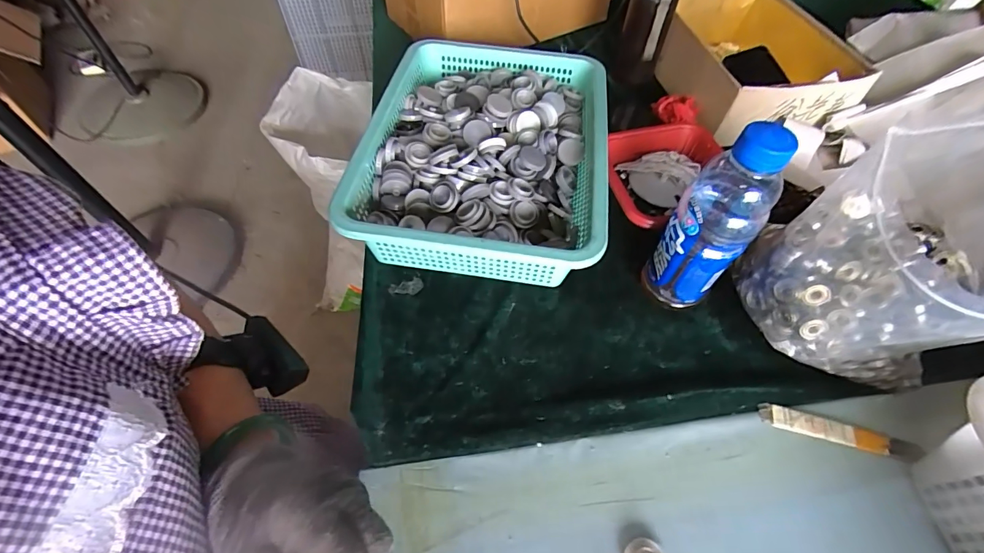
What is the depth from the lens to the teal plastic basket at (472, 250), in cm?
54.0
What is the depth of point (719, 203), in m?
0.373
